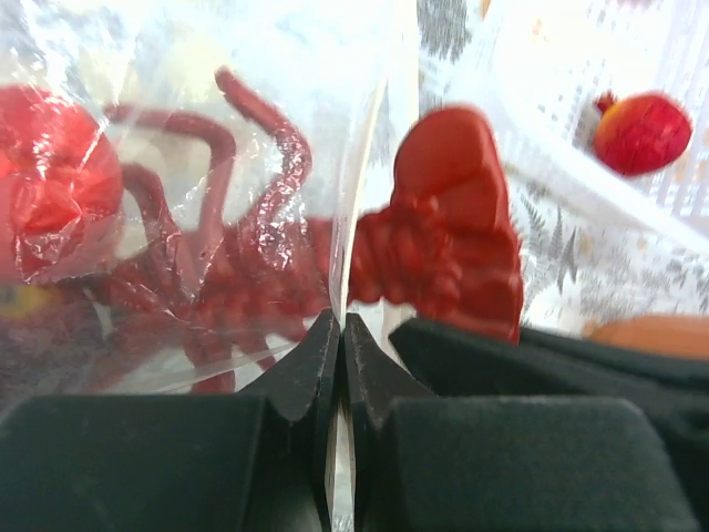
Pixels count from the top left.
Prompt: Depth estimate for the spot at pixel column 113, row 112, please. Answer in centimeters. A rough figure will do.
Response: The spot at pixel column 113, row 112 sits about 25 cm away.

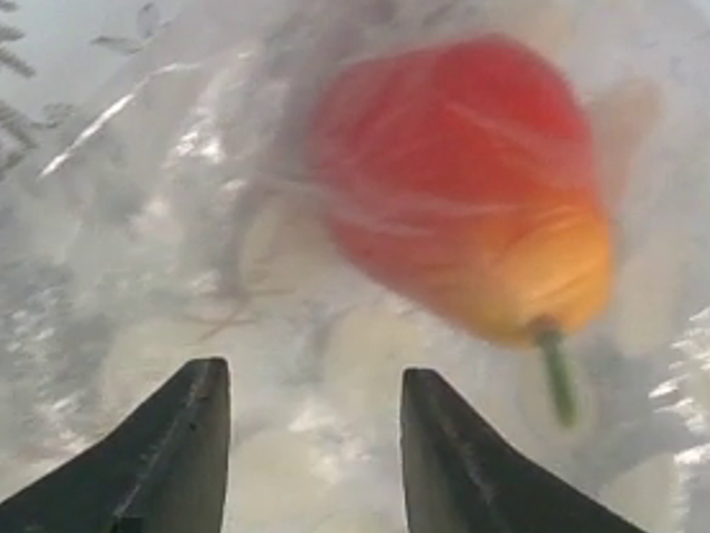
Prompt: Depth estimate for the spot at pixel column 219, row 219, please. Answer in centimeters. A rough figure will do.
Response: The spot at pixel column 219, row 219 sits about 23 cm away.

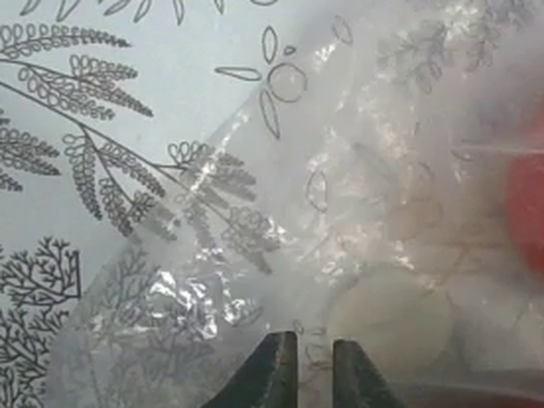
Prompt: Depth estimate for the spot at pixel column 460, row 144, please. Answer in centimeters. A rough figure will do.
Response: The spot at pixel column 460, row 144 sits about 18 cm away.

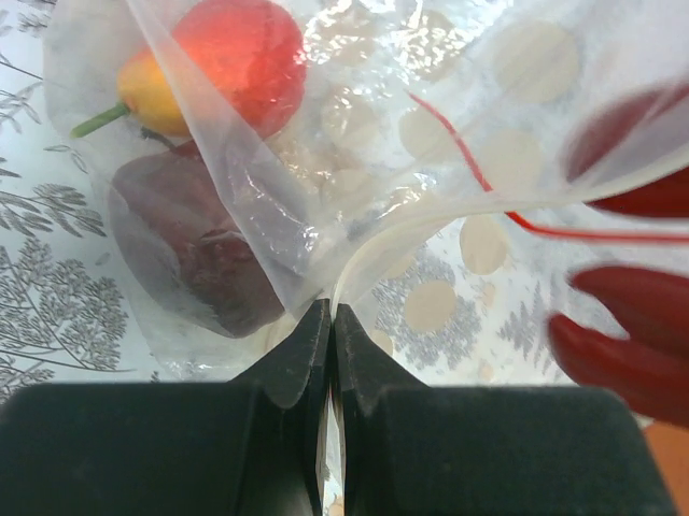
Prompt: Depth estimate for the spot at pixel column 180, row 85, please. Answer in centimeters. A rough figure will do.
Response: The spot at pixel column 180, row 85 sits about 18 cm away.

